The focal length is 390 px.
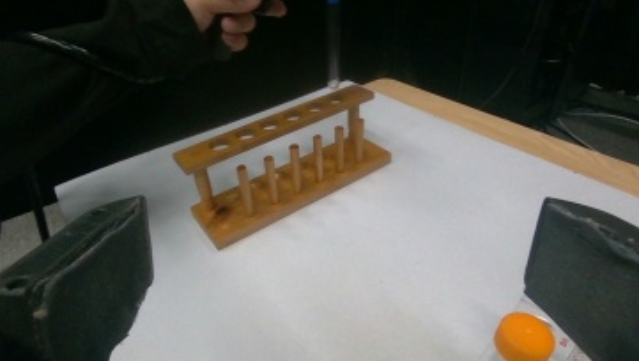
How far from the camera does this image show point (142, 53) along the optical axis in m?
0.353

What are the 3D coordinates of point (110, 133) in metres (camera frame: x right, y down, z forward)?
(-0.618, -0.139, 1.106)

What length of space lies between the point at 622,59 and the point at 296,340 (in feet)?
7.349

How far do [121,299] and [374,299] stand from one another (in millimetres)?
277

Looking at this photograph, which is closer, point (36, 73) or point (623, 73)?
point (36, 73)

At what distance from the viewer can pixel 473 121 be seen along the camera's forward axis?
1.983 ft

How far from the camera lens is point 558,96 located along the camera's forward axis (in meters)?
1.596

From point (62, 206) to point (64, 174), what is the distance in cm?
82.2

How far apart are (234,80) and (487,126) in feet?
2.872

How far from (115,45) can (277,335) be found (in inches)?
11.45

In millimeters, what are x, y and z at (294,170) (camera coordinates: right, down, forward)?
(-27, -10, 407)

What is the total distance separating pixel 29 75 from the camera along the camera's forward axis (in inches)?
12.01

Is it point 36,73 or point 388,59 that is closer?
point 36,73

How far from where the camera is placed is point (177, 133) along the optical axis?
3.994ft

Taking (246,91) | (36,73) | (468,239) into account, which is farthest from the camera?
(246,91)

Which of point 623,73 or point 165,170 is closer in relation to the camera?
point 165,170

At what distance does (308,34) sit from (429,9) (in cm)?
63.6

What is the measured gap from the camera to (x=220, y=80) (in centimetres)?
122.1

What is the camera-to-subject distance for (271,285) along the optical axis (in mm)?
338

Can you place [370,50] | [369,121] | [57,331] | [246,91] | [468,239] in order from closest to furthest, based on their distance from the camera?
1. [57,331]
2. [468,239]
3. [369,121]
4. [246,91]
5. [370,50]

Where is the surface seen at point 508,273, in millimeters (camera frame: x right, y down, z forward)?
(163, 81, 339)

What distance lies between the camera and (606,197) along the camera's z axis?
1.360ft

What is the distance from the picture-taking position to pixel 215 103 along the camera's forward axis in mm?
1225
